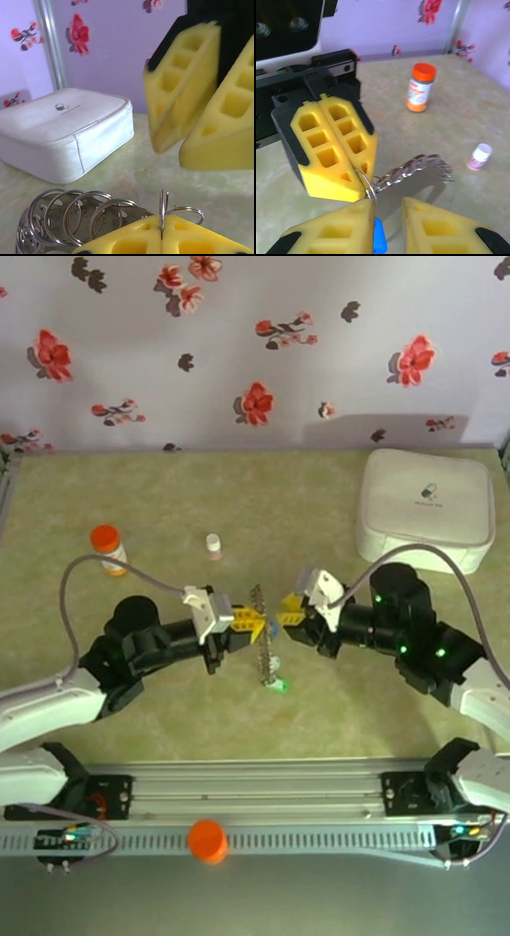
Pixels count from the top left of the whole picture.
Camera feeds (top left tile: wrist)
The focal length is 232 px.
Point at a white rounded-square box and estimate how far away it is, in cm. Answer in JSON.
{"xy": [59, 126], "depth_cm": 43.5}
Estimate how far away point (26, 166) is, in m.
0.446
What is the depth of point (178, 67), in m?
0.112
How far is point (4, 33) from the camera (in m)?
0.607
